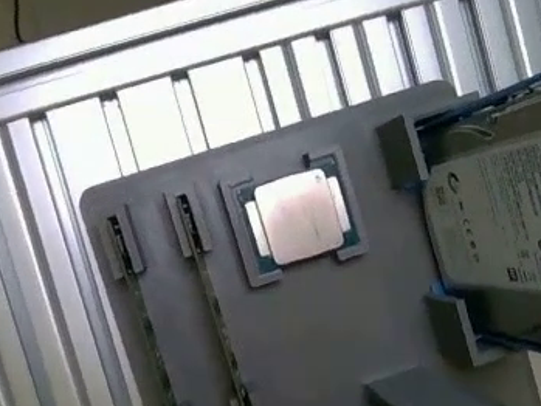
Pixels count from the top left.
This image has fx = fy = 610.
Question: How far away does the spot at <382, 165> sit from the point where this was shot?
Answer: 339 mm

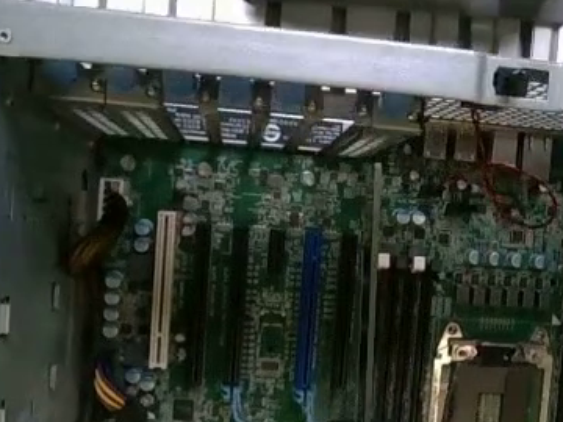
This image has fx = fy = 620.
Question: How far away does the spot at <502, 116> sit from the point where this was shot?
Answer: 264 mm

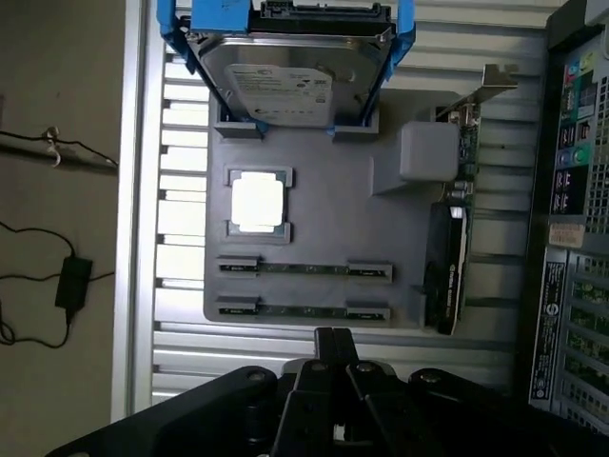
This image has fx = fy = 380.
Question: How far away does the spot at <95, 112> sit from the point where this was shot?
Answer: 1191 mm

